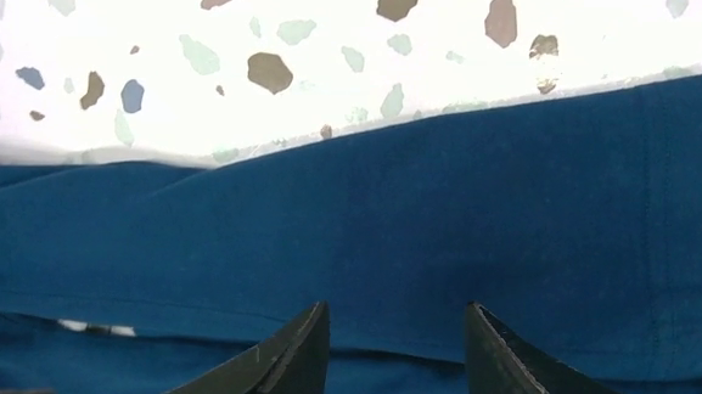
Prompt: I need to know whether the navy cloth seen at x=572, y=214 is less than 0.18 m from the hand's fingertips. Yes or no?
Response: Yes

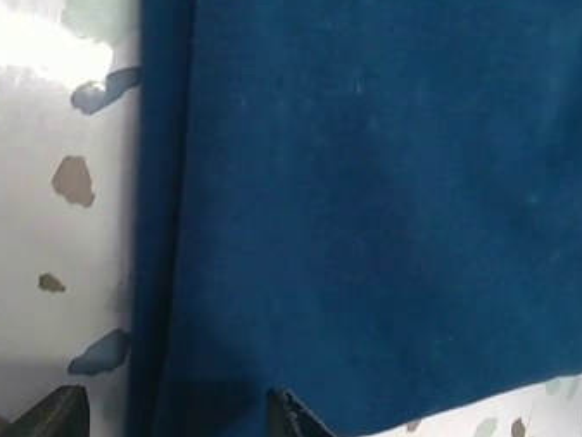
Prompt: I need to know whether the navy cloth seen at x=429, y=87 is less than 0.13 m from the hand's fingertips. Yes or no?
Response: Yes

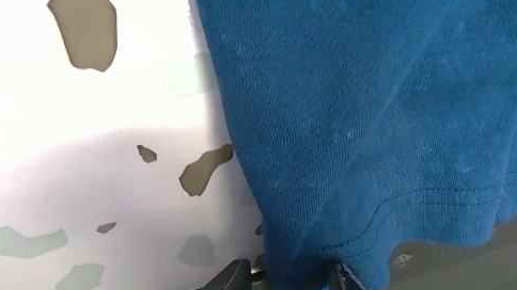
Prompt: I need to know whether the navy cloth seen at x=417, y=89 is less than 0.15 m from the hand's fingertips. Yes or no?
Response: Yes

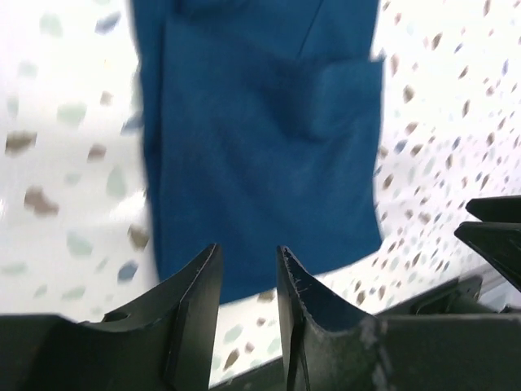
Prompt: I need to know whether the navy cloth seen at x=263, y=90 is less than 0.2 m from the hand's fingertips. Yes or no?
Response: Yes

